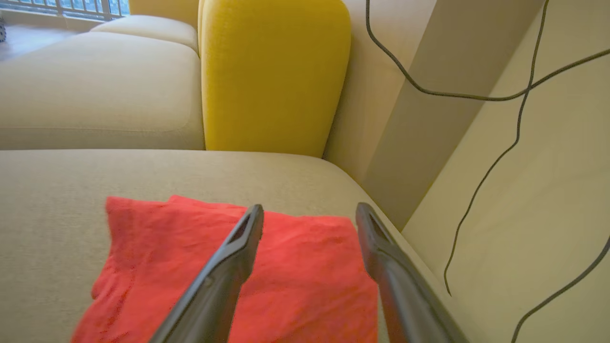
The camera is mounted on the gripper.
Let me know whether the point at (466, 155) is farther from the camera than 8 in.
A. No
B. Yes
B

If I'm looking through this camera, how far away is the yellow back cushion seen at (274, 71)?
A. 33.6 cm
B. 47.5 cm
B

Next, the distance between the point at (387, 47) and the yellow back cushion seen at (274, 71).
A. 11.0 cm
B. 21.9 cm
B

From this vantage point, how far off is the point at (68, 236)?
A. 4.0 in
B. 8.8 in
B

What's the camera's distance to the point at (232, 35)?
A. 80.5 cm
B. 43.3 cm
B

